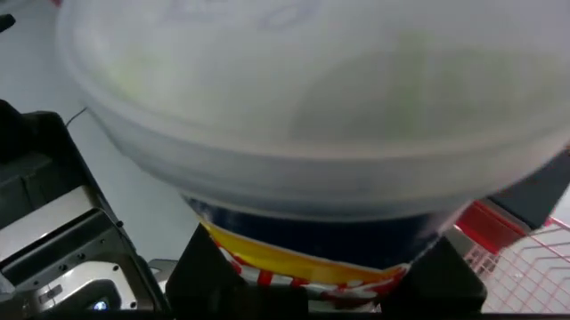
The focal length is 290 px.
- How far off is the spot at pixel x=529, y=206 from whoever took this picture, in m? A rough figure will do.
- 0.24 m or so.
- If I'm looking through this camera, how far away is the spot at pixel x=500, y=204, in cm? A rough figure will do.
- It's roughly 25 cm from the lens.
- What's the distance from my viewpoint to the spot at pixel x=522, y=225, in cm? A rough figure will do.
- I'd say 24 cm.
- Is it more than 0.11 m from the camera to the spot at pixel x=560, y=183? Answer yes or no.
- yes
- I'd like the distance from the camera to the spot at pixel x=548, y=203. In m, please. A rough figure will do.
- Approximately 0.24 m.
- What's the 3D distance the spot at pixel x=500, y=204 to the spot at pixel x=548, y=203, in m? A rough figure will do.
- I'd say 0.04 m.
